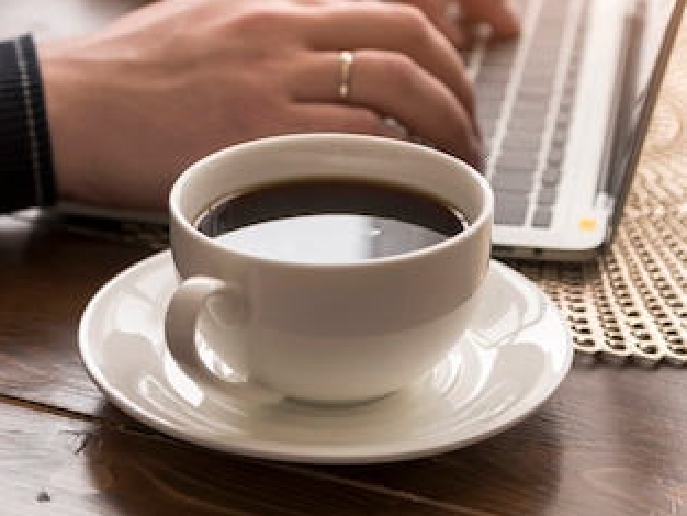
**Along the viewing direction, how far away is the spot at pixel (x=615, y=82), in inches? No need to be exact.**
Somewhere near 41 in.

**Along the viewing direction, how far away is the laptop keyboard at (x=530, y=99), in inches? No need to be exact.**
Somewhere near 40 in.

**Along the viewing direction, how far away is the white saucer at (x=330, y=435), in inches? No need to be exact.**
Somewhere near 29 in.

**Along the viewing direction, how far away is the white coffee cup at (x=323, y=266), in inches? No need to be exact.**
Somewhere near 28 in.

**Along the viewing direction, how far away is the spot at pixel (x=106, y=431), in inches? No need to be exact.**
Somewhere near 30 in.

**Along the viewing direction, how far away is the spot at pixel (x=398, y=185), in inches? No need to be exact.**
Somewhere near 31 in.

